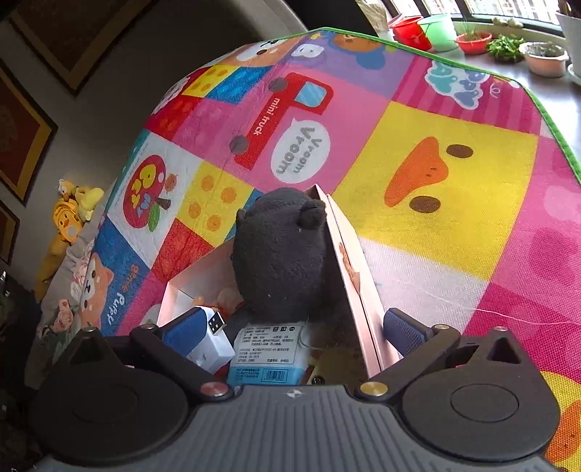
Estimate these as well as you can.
Of the spot at (452, 105) and the spot at (301, 60), which has the smaller depth? spot at (452, 105)
Distance of the spot at (120, 193) from the lens (cm)? Digits only. 45.9
From this vantage point, how far off is the spot at (78, 155) (cm)? Digits only. 105.4
Depth estimate for the spot at (275, 253), please. In cm, please. Digits only. 16.0
